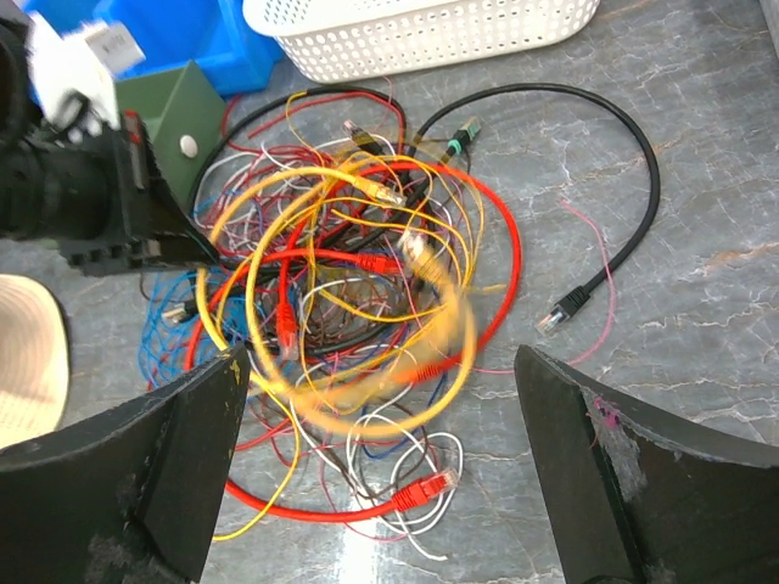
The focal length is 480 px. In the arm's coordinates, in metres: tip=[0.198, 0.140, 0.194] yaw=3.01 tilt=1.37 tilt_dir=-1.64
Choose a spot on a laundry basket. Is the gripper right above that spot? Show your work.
Laundry basket: pixel (336, 39)
Spot straight below the gripper: (472, 454)
Gap right in the picture ≈ -0.080 m
Gap up in the picture ≈ 0.358 m
Picture right, in the arm's axes = (cos(yaw), sin(yaw)) = (cos(3.01), sin(3.01)) = (-0.991, 0.131)
Picture up, in the arm's axes = (-sin(yaw), cos(yaw)) = (-0.131, -0.991)
Move = gap right · picture right + gap up · picture up = -0.080 · (-0.991, 0.131) + 0.358 · (-0.131, -0.991) = (0.032, -0.365) m
Goal = tip + move = (0.198, 0.140) + (0.032, -0.365) = (0.230, -0.225) m
Length of the move = √(0.032² + (-0.365)²) = 0.366 m
Lined up (within 0.02 m)? 0.366 ≥ 0.02, so no
